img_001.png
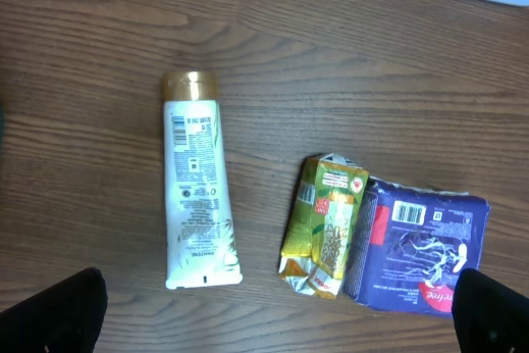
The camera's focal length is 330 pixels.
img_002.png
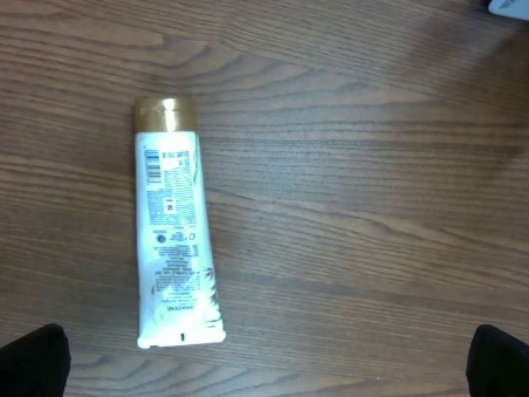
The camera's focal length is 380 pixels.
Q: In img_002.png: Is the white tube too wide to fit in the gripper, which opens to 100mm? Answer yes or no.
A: No
